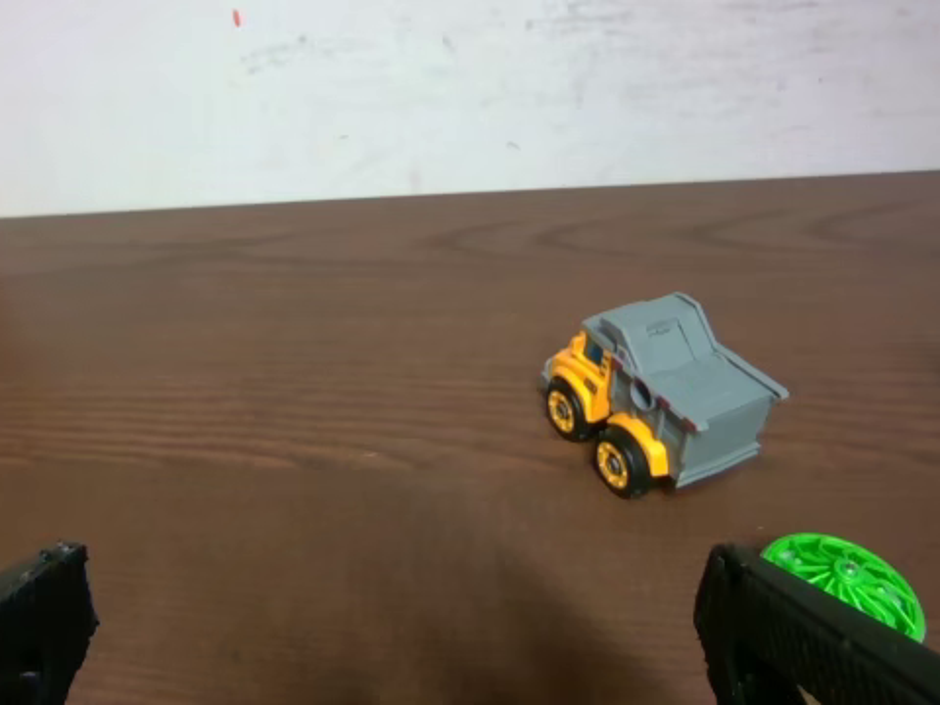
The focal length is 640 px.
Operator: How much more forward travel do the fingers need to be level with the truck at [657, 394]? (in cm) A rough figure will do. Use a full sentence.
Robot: The axial distance from the jaws to the truck at [657, 394] is 16 centimetres.
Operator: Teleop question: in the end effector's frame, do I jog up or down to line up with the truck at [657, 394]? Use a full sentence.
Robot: To aim directly at the truck at [657, 394], the end effector must shift, in its own frame, down.
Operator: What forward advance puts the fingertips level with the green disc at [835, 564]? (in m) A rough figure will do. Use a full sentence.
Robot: The green disc at [835, 564] lies ahead of the gripper tips, along the gripper axis, by 0.10 metres.
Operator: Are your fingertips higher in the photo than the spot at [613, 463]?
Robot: No.
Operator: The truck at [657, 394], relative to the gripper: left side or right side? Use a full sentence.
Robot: To reach the truck at [657, 394], the hand has to go right.
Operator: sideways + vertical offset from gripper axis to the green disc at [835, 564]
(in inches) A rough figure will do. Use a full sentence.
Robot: The alignment correction needed for the green disc at [835, 564] in the tool frame is 7 inches to the right and 4 inches down.
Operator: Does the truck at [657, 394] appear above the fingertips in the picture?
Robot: Yes.
